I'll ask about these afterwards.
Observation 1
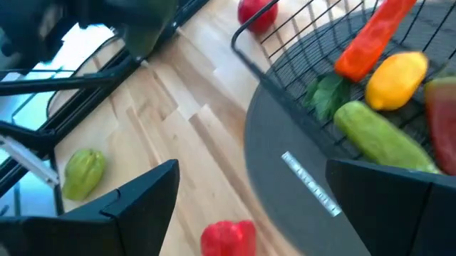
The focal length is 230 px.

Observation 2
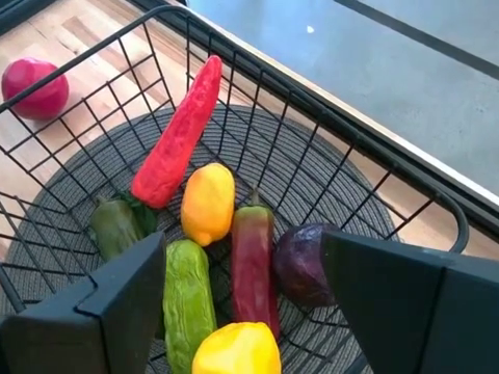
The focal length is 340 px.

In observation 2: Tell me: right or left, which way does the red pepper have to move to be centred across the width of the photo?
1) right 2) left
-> 1)
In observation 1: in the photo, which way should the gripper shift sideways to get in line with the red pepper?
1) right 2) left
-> 1)
